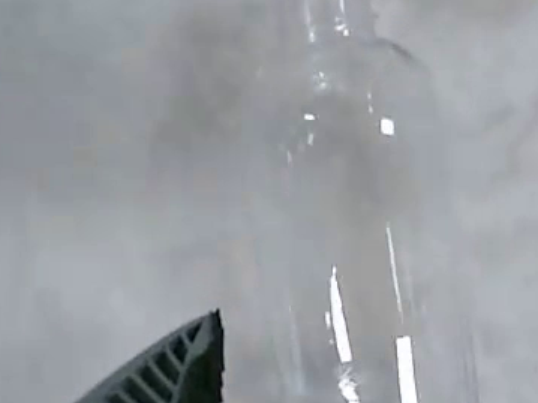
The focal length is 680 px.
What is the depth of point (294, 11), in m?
0.15
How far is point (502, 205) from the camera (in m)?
0.16
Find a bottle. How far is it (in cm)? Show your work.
Pixel: (360, 264)
Endpoints: (260, 264), (456, 236)
Apparent size = √((456 − 260)² + (264 − 236)²) = 198 px
True size ≈ 4.8 cm
Depth = focal length × true size / apparent size = 680 × 4.8 / 198 = 16.5 cm
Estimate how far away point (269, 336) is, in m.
0.17
